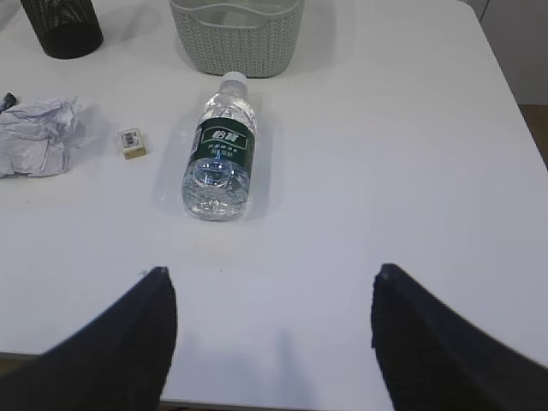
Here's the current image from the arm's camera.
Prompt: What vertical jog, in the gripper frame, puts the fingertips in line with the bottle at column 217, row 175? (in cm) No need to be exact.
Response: The up/down offset of the bottle at column 217, row 175 from the tool axis, in the tool frame, is 7 cm down.

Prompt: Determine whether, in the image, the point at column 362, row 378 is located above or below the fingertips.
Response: The point at column 362, row 378 appears below the fingertips in the image.

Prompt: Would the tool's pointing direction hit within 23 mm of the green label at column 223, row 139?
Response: no

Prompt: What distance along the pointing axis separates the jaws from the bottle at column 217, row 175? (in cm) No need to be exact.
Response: About 24 cm, forward only.

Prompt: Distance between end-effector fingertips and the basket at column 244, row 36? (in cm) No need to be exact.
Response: Approximately 40 cm.

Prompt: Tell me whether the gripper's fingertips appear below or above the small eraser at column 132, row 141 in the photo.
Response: The gripper's fingertips appear below the small eraser at column 132, row 141 in the photo.

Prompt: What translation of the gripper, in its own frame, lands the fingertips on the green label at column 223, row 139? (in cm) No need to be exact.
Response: Shift 4 cm left, 4 cm down and 27 cm forward.

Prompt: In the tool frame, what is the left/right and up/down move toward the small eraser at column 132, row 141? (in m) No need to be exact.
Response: It's 0.14 m left and 0.06 m down.

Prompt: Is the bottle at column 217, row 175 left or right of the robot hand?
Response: I'm going with left.

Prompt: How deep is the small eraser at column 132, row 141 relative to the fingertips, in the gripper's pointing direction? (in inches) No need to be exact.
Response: 13 in from the fingertips.

